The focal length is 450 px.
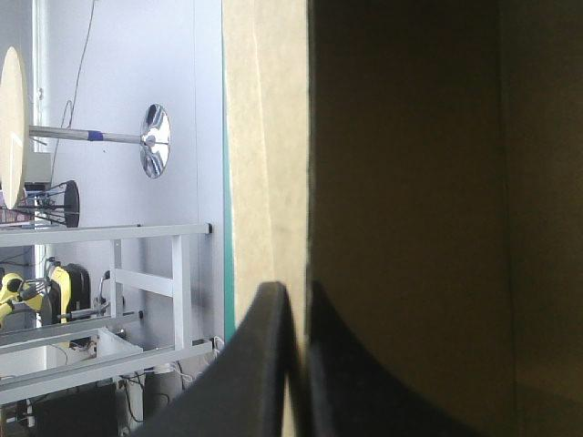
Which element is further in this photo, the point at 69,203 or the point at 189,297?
the point at 69,203

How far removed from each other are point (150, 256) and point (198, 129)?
2.391 feet

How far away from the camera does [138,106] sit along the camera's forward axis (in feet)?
8.236

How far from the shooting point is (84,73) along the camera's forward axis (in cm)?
313.5

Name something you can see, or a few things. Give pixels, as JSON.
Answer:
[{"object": "box", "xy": [402, 182]}]

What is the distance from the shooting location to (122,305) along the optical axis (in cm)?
256.1

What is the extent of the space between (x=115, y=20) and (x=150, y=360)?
2.009m

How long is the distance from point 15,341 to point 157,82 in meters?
1.613

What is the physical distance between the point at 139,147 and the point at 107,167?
19.62 inches

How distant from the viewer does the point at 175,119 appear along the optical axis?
7.303ft

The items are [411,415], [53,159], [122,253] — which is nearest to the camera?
[411,415]

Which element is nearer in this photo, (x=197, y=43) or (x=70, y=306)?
(x=197, y=43)

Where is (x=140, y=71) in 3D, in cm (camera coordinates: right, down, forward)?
(-81.1, -68.7, 249.1)

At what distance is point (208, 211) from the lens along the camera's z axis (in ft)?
6.659

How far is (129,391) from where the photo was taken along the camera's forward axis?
7.463 feet

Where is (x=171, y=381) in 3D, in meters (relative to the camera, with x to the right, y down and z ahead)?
(-0.608, 0.970, 2.366)

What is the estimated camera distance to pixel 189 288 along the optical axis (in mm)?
2045

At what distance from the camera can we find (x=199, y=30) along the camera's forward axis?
206.1 centimetres
